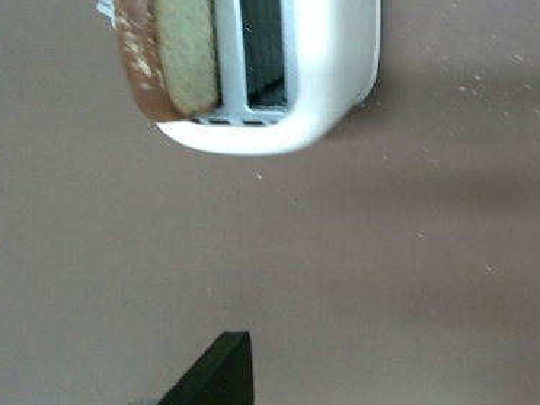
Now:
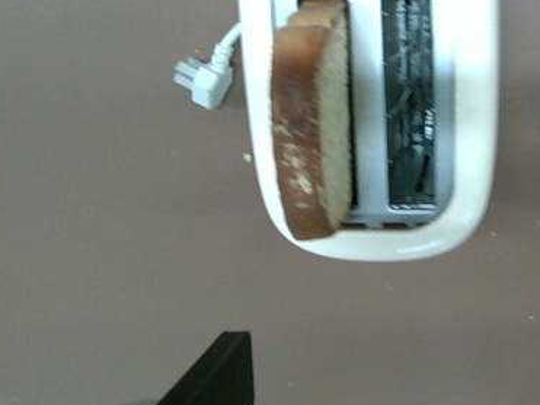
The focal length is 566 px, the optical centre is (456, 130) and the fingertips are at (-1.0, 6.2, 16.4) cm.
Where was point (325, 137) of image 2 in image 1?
[168, 33]
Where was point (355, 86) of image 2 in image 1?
[216, 2]
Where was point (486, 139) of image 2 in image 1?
[332, 52]
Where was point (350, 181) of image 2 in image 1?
[213, 83]
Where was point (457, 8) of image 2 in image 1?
out of view
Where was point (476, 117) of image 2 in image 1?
[317, 30]
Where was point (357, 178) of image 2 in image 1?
[221, 82]
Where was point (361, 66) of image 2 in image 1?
out of view
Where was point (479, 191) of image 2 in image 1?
[325, 97]
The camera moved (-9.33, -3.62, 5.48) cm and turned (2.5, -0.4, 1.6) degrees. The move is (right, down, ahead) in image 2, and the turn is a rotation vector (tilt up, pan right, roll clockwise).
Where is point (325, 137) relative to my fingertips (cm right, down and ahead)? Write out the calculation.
Same point in image 1: (168, 33)
Lens distortion: small
Corrected for the turn = (168, 33) rotated by (-2.5, 0.4, -1.6) degrees = (172, 66)
Disparity in x = 172 − 325 = -153 px
Pixels from centre = 172 − 456 = -284 px
Depth = (focal length × move right − pixels from centre × move ahead) / disparity = (566 × (-9.33) − (-284) × 5.48) / (-153) = (-5280.78 − (-1556.32)) / (-153) = -3724.46 / (-153) = 24.3 cm
Right of the camera = (x − centre x) × depth / focal length = (325 − 456) × 24.3 / 566 = -5.6 cm
Down from the camera = (y − centre y) × depth / focal length = (137 − 130) × 24.3 / 566 = 0.3 cm
Offset = (right, down, depth) − fingertips = (-5.6, 0.3, 24.3) − (-1.0, 6.2, 16.4) = (-4.6, -5.9, 7.9) cm
Between the fingers? no
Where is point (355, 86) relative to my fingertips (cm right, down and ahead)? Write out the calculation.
Same point in image 1: (216, 2)
Lens distortion: small
Corrected for the turn = (216, 2) rotated by (-2.5, 0.4, -1.6) degrees = (220, 35)
Disparity in x = 220 − 355 = -135 px
Pixels from centre = 220 − 456 = -236 px
Depth = (focal length × move right − pixels from centre × move ahead) / disparity = (566 × (-9.33) − (-236) × 5.48) / (-135) = (-5280.78 − (-1293.28)) / (-135) = -3987.5 / (-135) = 29.5 cm
Right of the camera = (x − centre x) × depth / focal length = (355 − 456) × 29.5 / 566 = -5.3 cm
Down from the camera = (y − centre y) × depth / focal length = (86 − 130) × 29.5 / 566 = -2.3 cm
Offset = (right, down, depth) − fingertips = (-5.3, -2.3, 29.5) − (-1.0, 6.2, 16.4) = (-4.3, -8.5, 13.1) cm
Between the fingers? no
